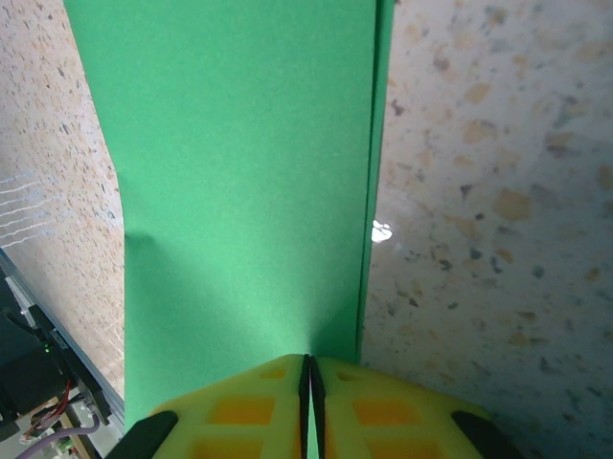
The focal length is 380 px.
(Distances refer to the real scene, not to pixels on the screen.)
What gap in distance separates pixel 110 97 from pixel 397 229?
93mm

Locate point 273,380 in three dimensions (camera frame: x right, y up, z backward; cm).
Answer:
(-0.7, -2.9, -7.5)

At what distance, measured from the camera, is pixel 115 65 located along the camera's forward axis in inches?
3.88

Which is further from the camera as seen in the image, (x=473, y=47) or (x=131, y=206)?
(x=131, y=206)

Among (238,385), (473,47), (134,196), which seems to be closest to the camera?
(473,47)

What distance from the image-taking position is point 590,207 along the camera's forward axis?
0.042 metres

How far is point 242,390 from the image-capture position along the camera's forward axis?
0.231 feet

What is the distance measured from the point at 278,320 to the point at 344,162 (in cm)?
4.7

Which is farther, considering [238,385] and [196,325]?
[196,325]

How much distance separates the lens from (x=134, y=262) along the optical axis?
0.136 m

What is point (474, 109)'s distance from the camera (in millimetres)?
46

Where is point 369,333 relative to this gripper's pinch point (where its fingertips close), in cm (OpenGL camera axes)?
(1.1, 1.5, 1.8)

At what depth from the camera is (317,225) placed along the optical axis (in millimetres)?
71

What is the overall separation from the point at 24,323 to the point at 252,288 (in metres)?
0.551

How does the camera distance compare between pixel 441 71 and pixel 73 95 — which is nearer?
pixel 441 71

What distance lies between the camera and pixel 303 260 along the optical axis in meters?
0.078

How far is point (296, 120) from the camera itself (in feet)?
0.212

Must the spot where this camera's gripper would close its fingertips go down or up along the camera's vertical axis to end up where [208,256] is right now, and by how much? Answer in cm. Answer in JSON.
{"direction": "up", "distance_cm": 2.8}

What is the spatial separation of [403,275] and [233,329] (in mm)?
63

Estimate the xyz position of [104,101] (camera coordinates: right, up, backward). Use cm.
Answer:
(-6.1, 3.9, -11.1)

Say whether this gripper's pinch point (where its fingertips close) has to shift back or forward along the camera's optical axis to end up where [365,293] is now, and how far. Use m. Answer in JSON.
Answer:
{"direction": "back", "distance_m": 0.022}

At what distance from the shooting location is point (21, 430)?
16.90 inches

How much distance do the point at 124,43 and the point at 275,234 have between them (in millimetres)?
61

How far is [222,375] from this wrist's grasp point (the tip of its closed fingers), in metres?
0.046

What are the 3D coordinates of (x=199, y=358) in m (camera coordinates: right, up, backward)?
(-0.038, -0.044, -0.131)

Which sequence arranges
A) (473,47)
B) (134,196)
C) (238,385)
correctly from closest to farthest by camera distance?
(473,47) < (238,385) < (134,196)

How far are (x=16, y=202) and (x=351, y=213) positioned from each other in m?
0.333
